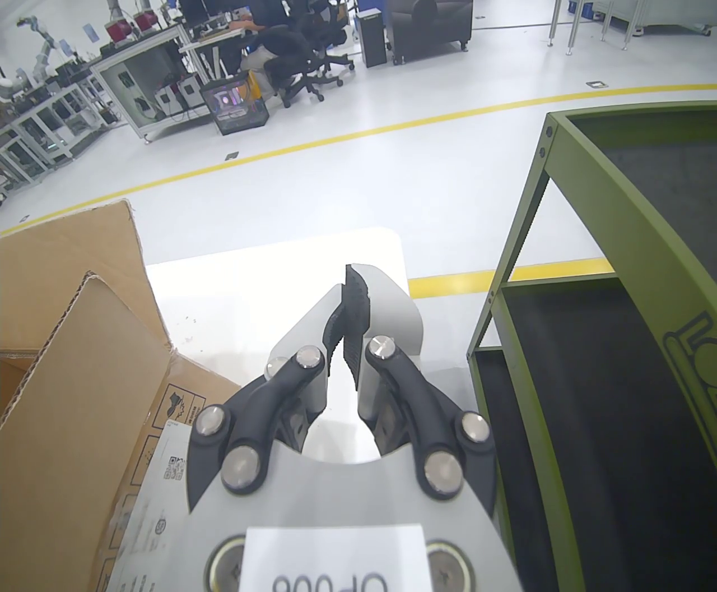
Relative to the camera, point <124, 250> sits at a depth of 0.20 m.
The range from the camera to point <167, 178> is 2.33 m.
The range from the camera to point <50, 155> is 3.42 m.
